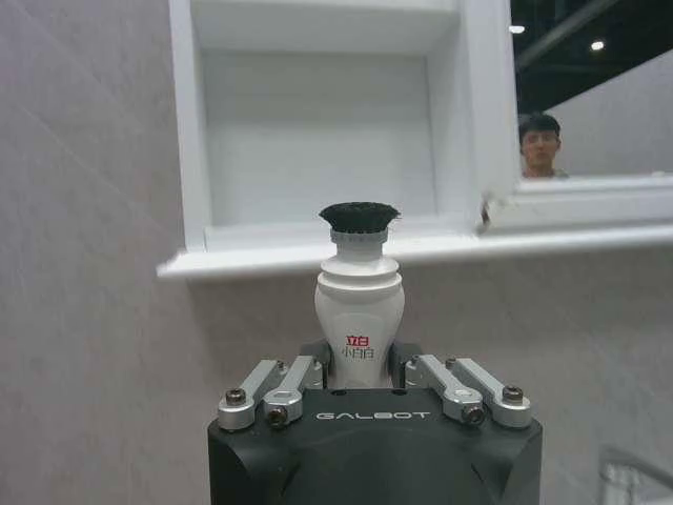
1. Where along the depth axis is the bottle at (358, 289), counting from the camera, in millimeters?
179 millimeters
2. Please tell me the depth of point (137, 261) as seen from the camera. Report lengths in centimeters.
42.9 centimeters
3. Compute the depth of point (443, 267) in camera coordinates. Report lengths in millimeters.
501 millimeters
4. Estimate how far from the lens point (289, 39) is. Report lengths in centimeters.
43.3 centimeters
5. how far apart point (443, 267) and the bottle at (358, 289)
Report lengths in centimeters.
34.4 centimeters
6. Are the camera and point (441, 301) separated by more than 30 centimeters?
yes
